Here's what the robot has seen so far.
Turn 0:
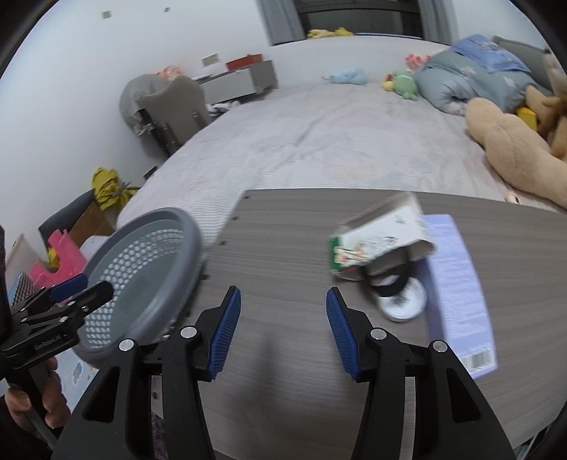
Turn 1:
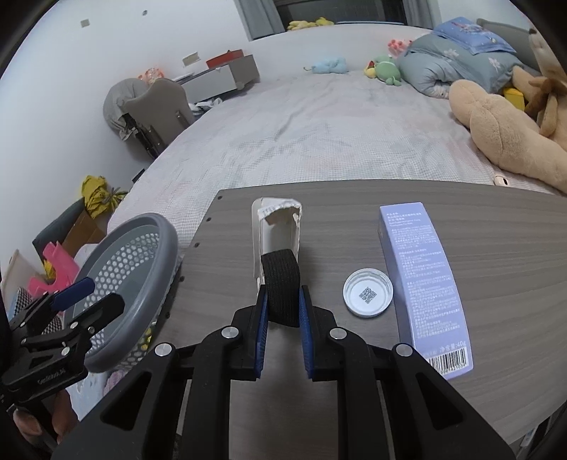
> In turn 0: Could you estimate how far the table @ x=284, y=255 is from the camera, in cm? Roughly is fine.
22 cm
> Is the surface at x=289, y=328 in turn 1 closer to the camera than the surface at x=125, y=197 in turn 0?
yep
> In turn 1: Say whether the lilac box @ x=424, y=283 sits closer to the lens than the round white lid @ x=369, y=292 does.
yep
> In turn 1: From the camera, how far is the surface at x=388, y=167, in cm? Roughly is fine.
41 cm
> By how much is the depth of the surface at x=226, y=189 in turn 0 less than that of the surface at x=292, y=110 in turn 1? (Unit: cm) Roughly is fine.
21 cm
